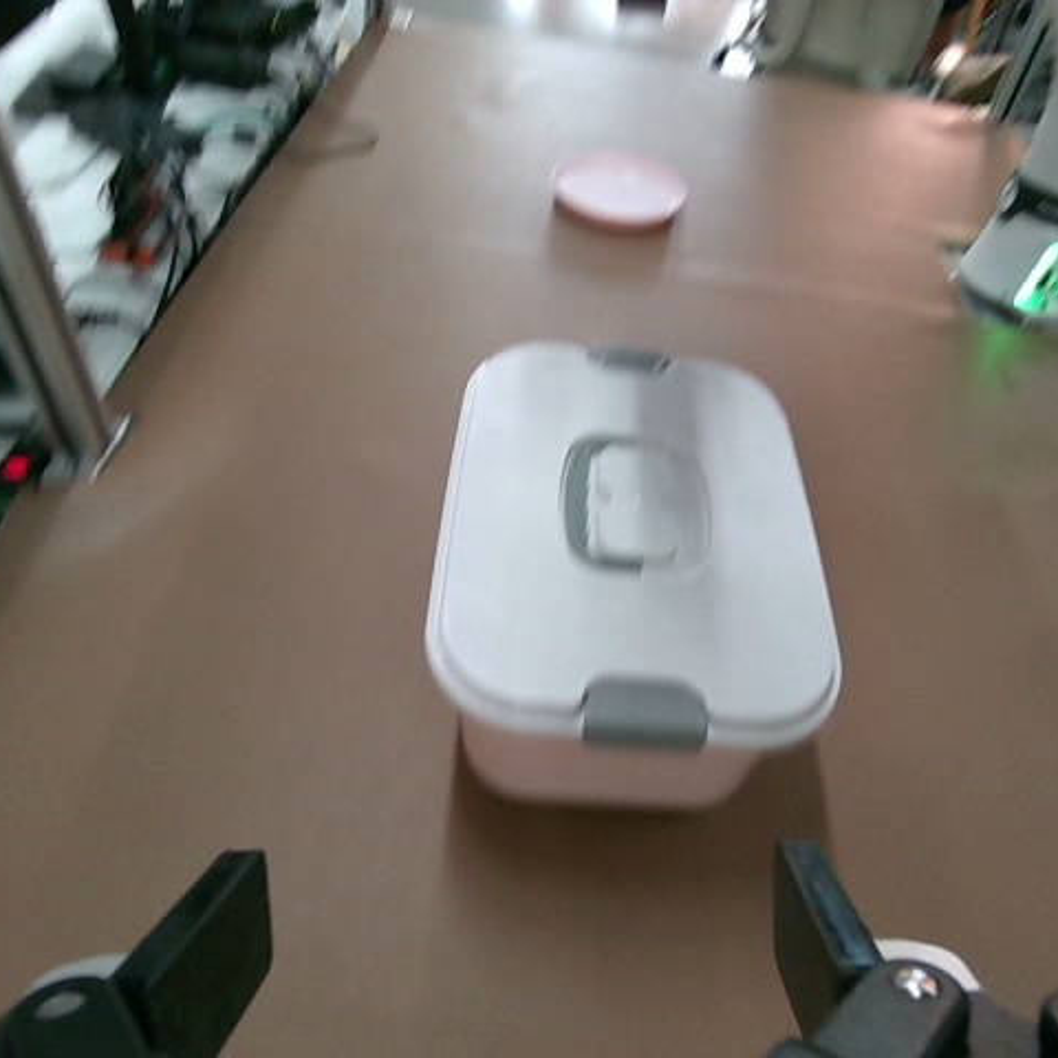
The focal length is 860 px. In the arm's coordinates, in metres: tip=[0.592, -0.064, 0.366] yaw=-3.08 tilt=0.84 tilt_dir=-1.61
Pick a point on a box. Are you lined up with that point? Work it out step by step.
Box: at (633, 640)
Going straight down, the gripper lands: below the picture
Offset right in the picture ≈ 0.064 m
Offset up in the picture ≈ 0.218 m
Picture right, in the arm's axes = (cos(yaw), sin(yaw)) = (cos(-3.08), sin(-3.08)) = (-0.998, -0.062)
Picture up, in the arm's axes = (-sin(yaw), cos(yaw)) = (0.062, -0.998)
Move = offset right × picture right + offset up × picture up = 0.064 × (-0.998, -0.062) + 0.218 × (0.062, -0.998) = (-0.050, -0.222) m
New position = tip + move = (0.592, -0.064) + (-0.050, -0.222) = (0.542, -0.286) m
Length of the move = √((-0.050)² + (-0.222)²) = 0.228 m
Lined up (within 0.02 m)? 0.228 ≥ 0.02, so no
